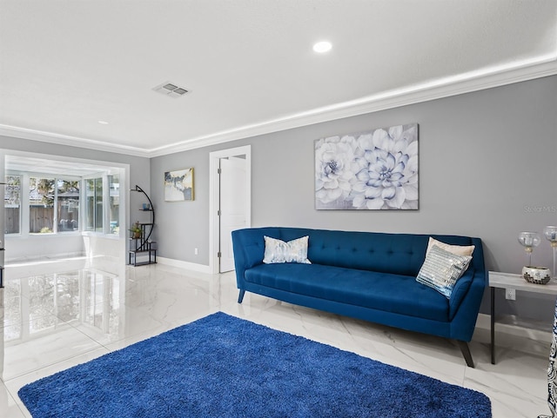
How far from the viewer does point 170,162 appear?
6.09 m

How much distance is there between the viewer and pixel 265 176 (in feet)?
14.8

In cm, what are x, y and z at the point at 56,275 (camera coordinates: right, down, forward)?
(-392, 116, 521)

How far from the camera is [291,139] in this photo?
4250 millimetres

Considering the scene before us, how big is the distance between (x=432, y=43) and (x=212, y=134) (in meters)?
3.61

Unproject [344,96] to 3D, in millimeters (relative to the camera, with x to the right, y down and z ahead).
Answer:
(752, -1294, 3387)

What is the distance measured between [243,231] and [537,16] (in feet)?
10.4

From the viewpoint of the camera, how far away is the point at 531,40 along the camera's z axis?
2.27 metres

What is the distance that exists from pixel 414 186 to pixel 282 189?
1808mm

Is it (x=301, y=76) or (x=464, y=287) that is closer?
(x=464, y=287)

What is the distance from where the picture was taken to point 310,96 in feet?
11.1

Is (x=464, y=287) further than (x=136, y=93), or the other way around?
(x=136, y=93)

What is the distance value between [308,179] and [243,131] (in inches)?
57.9

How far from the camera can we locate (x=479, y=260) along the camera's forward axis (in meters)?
2.65

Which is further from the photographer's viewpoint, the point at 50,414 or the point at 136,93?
the point at 136,93

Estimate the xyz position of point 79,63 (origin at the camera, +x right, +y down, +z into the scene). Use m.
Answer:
(-1.75, -1.28, 2.61)

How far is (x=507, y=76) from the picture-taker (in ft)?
8.93

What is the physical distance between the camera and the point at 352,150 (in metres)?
3.65

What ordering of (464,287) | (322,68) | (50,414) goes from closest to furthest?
1. (50,414)
2. (464,287)
3. (322,68)

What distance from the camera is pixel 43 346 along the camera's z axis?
8.23 feet

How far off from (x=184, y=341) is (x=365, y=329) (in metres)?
1.69

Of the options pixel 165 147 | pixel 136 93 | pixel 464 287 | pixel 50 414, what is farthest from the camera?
pixel 165 147

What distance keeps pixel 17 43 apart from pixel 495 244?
4419 mm
